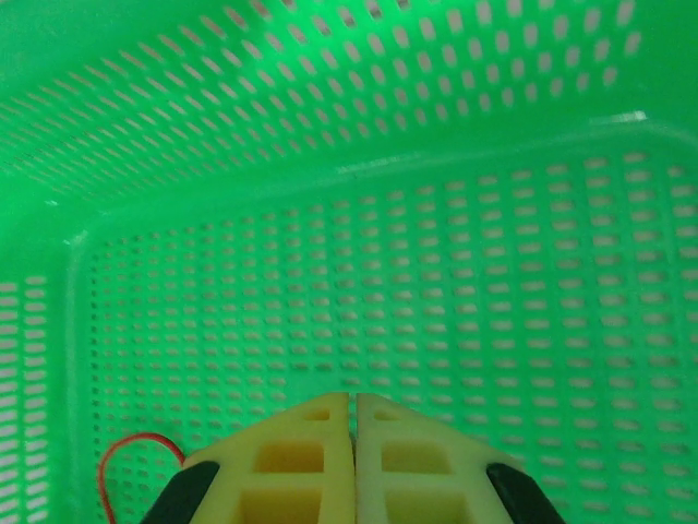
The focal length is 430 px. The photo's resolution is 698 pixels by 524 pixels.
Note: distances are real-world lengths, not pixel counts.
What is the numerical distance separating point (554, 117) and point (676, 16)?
4.1cm

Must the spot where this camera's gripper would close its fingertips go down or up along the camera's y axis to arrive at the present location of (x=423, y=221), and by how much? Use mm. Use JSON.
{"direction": "up", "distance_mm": 49}

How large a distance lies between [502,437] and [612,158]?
10.1cm

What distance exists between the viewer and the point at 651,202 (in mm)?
134

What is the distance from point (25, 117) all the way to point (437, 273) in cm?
15.5

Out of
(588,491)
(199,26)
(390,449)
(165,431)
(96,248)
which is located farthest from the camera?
(96,248)

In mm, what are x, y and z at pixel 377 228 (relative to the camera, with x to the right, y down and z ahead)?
(12, -13, 169)

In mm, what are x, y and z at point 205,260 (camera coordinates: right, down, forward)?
(-66, -1, 201)

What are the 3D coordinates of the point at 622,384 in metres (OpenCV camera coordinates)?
(0.088, 0.039, 0.136)

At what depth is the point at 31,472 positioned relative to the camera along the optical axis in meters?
0.217

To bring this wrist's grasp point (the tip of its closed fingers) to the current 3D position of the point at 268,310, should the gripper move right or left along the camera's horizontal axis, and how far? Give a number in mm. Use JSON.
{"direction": "left", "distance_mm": 35}

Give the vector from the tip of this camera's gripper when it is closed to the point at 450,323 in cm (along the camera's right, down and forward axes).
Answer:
(3.7, -1.1, 6.3)

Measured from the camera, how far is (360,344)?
171 millimetres

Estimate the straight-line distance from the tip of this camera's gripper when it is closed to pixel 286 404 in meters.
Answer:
0.097

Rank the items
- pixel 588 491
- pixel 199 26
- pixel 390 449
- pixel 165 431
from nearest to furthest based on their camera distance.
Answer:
pixel 390 449 → pixel 199 26 → pixel 588 491 → pixel 165 431

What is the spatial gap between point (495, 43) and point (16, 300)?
24.6 centimetres

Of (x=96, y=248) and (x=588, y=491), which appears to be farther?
(x=96, y=248)

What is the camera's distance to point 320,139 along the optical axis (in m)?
0.158

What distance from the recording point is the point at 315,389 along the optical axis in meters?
0.178

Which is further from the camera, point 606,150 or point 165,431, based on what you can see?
point 165,431

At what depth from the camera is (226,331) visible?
0.643 feet

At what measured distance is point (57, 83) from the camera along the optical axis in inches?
5.13

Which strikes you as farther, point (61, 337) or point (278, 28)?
point (61, 337)

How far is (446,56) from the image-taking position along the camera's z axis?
12.0 cm

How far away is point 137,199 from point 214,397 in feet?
0.336

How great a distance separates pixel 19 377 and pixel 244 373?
125mm

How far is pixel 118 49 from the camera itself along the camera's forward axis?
117mm
